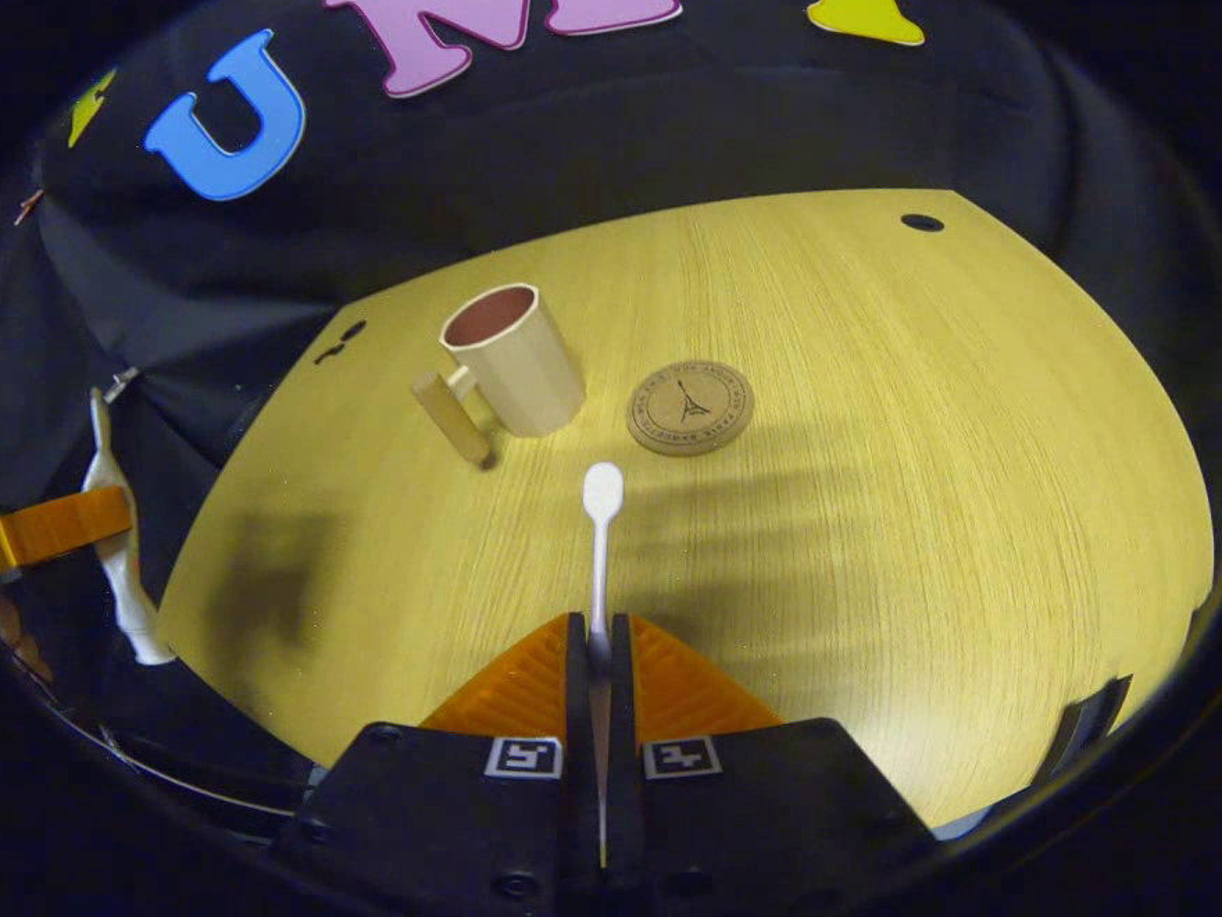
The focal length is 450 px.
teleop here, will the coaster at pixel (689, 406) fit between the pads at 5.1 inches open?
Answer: Yes.
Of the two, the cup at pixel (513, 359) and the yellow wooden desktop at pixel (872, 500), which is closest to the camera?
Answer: The yellow wooden desktop.
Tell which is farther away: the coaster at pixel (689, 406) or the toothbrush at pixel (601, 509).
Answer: The coaster.
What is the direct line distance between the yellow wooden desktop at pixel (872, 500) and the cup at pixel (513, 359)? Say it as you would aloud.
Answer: Nine inches.
